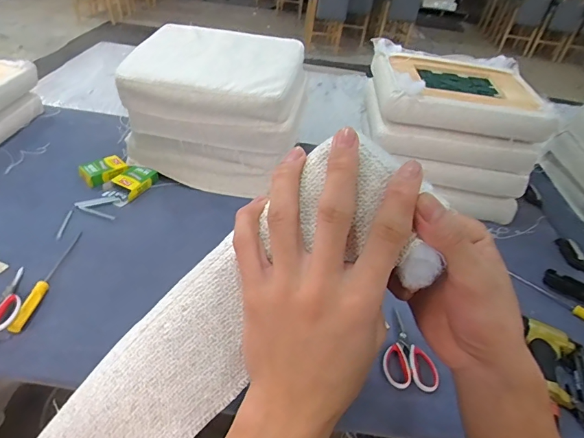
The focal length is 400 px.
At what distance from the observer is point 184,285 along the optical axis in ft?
0.921

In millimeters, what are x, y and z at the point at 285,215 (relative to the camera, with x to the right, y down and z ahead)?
(-4, -2, 242)

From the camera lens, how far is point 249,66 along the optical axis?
1096mm

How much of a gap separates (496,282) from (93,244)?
93.1cm

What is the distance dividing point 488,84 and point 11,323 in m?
1.403

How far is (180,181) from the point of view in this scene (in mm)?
1211

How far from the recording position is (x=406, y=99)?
1077 mm

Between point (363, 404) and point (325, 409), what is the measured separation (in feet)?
1.816

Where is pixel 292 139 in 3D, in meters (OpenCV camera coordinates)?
(-0.001, -0.223, 1.133)

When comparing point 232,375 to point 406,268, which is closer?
point 406,268

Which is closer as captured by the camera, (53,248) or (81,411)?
(81,411)

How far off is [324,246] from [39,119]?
1.522 metres

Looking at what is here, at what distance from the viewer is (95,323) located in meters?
0.822

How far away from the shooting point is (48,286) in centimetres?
83.4

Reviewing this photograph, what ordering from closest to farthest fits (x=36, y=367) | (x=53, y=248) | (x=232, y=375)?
(x=232, y=375), (x=36, y=367), (x=53, y=248)

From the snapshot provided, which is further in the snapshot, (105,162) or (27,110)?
(27,110)

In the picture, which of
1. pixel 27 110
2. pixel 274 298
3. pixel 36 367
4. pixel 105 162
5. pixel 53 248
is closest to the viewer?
pixel 274 298

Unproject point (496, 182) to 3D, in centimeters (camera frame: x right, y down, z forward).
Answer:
(57.1, -10.1, 115.8)

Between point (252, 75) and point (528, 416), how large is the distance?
96.7 cm

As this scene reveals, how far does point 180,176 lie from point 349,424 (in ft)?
2.709

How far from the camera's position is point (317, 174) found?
0.258 meters

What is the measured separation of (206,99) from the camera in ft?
3.317

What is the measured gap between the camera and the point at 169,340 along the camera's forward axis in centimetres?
27.4
